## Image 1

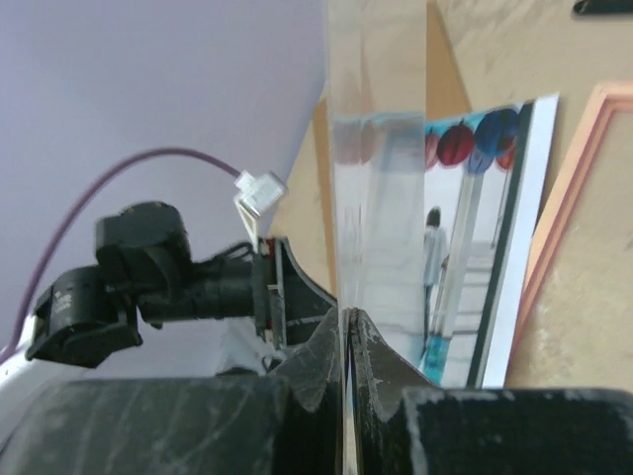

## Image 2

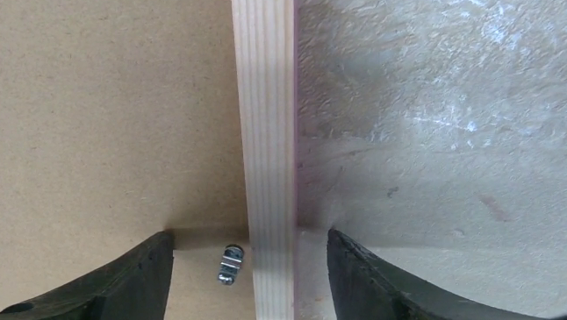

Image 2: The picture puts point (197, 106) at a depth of 11.9 centimetres.
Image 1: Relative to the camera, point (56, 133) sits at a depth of 67.5 centimetres.
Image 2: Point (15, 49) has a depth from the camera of 11.6 centimetres.
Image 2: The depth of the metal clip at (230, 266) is 15.5 centimetres.
